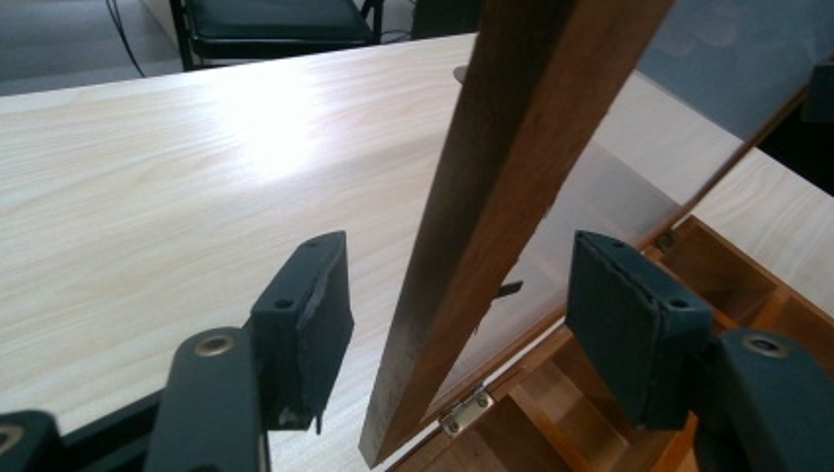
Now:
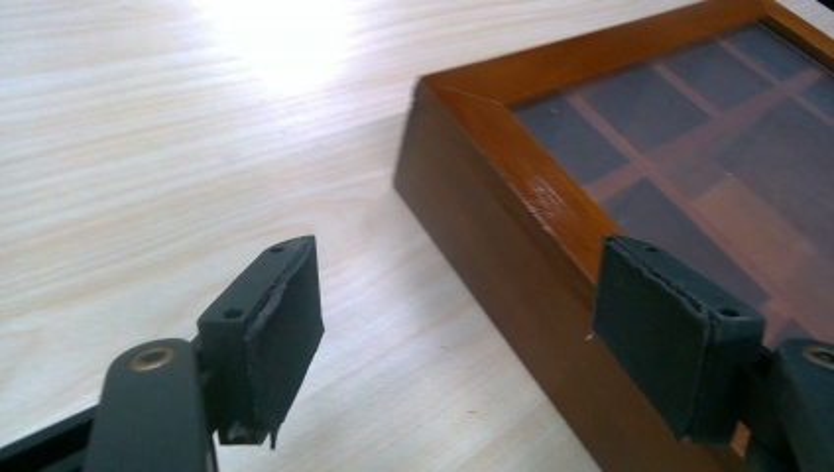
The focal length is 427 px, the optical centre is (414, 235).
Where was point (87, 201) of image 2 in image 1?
out of view
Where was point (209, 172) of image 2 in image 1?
out of view
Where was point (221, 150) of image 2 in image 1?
out of view
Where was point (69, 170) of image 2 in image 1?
out of view
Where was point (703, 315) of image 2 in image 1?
on the gripper
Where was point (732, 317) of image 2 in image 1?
on the gripper
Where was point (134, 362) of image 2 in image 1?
on the gripper
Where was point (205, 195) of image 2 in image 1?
out of view
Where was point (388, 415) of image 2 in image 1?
out of view
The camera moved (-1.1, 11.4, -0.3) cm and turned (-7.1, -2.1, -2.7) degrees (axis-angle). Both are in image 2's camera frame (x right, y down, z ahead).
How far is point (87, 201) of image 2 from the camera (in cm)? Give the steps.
In image 1: out of view, so can't triangulate
Depth by eye ~ 16.6 cm
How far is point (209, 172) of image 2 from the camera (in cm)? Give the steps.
In image 1: out of view, so can't triangulate
Depth by eye ~ 18.5 cm
